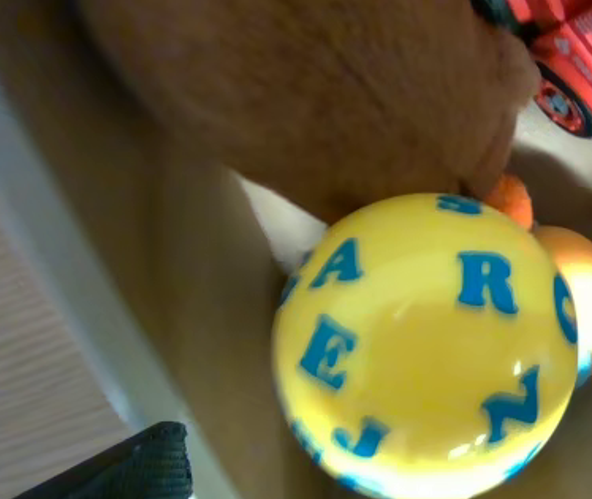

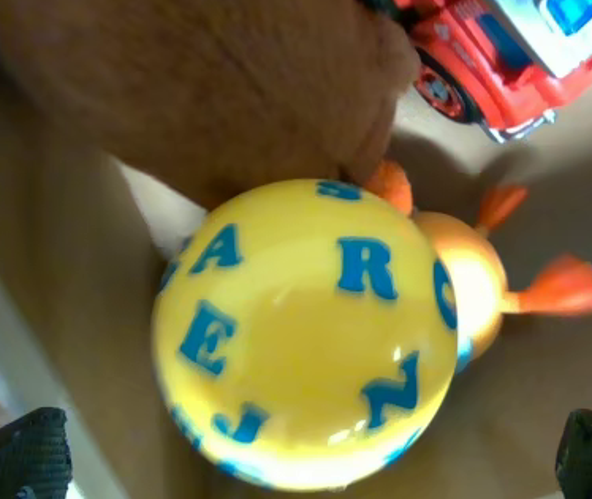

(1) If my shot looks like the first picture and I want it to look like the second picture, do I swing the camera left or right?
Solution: right
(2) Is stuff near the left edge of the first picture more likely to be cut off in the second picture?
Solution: yes
